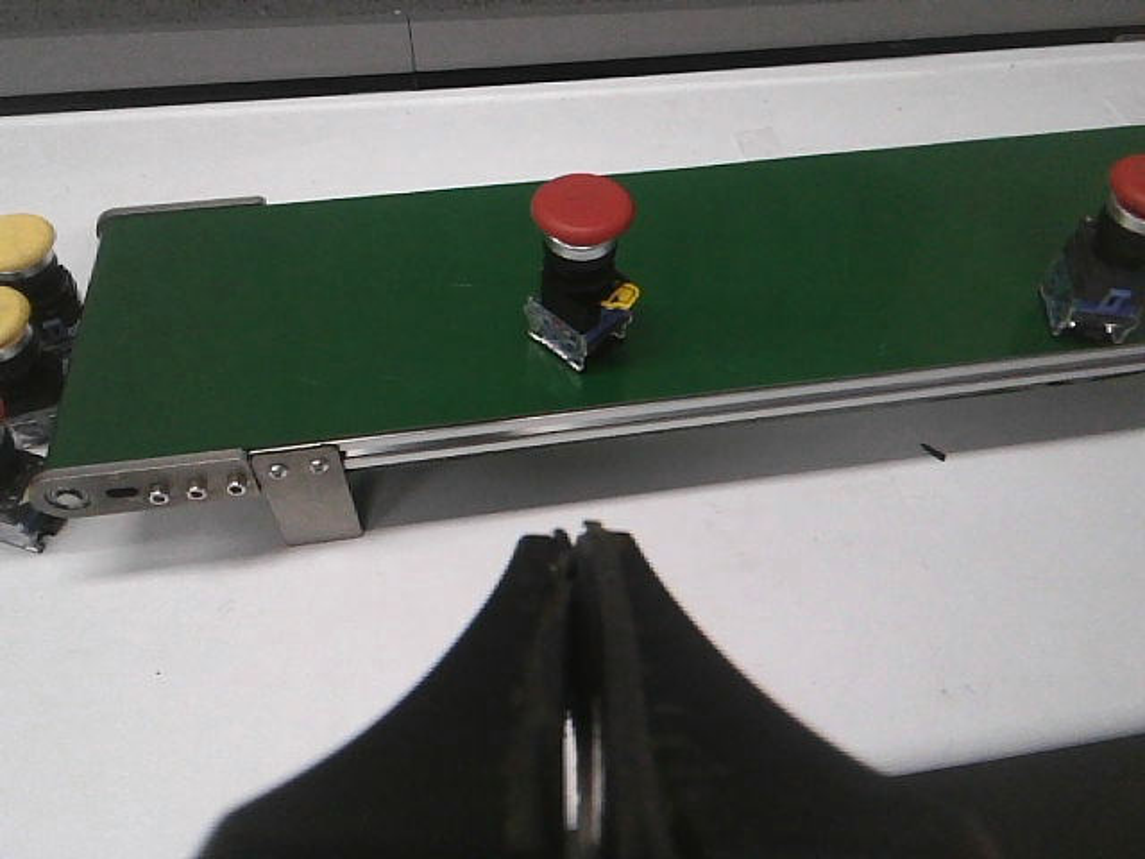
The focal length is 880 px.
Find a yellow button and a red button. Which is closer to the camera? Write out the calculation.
Yellow button: pixel (25, 233), depth ~ 41.5 cm
Red button: pixel (582, 210), depth ~ 33.0 cm
Depths: 33.0 < 41.5
Answer: red button
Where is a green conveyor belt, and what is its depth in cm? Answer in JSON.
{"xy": [247, 326], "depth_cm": 38.3}
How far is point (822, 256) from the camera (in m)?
0.420
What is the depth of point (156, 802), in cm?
32.6
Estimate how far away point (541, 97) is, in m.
0.620
